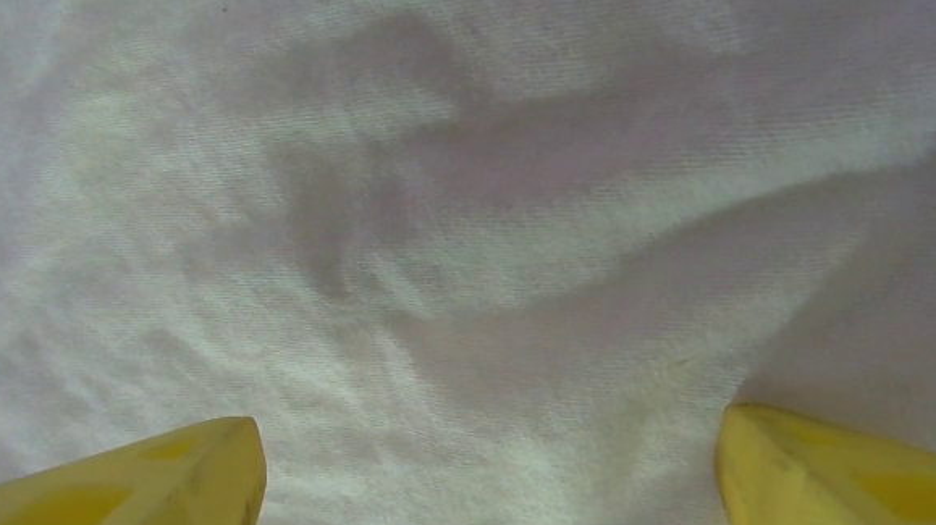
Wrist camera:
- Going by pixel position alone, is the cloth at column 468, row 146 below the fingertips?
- No.
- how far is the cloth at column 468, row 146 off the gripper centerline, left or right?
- Roughly 0.3 centimetres left for the cloth.
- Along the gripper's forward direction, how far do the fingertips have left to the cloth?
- 2.4 centimetres forward.
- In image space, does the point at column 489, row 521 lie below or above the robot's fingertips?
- In the image, the point at column 489, row 521 is below the robot's fingertips.
